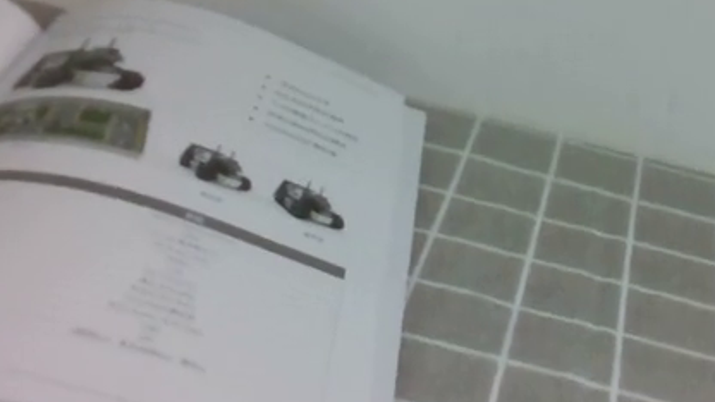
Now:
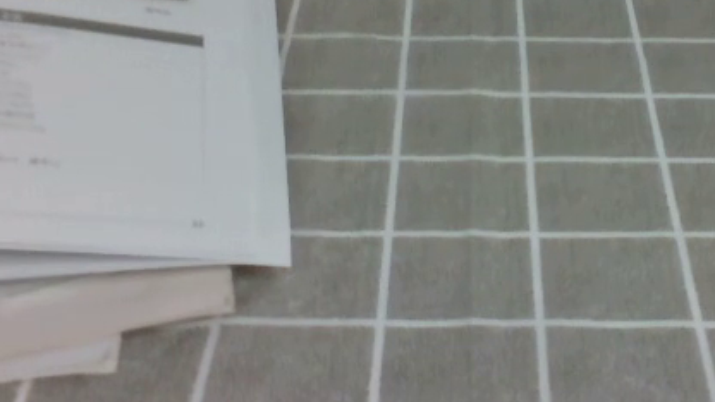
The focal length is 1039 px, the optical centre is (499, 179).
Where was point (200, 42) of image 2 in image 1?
[342, 274]
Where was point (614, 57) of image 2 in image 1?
[701, 373]
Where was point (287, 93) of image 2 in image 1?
[405, 336]
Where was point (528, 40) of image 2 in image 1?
[625, 336]
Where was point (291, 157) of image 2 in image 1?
[397, 401]
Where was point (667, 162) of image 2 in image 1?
out of view
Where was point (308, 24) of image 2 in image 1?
[433, 272]
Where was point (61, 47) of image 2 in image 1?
[228, 255]
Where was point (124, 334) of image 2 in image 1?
out of view
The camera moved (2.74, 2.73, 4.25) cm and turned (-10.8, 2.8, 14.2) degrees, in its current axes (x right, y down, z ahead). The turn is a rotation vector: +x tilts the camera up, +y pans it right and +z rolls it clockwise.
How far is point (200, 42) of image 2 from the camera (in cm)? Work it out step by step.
In image 1: (342, 274)
Lens distortion: small
Without the rotation = (342, 274) rotated by (10.8, -2.8, -14.2) degrees = (295, 122)
Parallax in x = 295 − 200 = 95 px
Pixels from centre = 295 − 499 = -204 px
Depth = (focal length × move right − pixels from centre × move ahead) / parallax = (1039 × 2.74 − (-204) × 4.25) / 95 = (2846.86 − (-867)) / 95 = 3713.86 / 95 = 39.1 cm
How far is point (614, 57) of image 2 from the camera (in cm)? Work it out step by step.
In image 1: (701, 373)
Lens distortion: small
Without the rotation = (701, 373) rotated by (10.8, -2.8, -14.2) degrees = (663, 128)
Parallax in y = 128 − 57 = 71 px
Pixels from centre = 128 − 179 = -51 px
Depth = (focal length × move down − pixels from centre × move ahead) / parallax = (1039 × 2.73 − (-51) × 4.25) / 71 = (2836.47 − (-216.75)) / 71 = 3053.22 / 71 = 43.0 cm
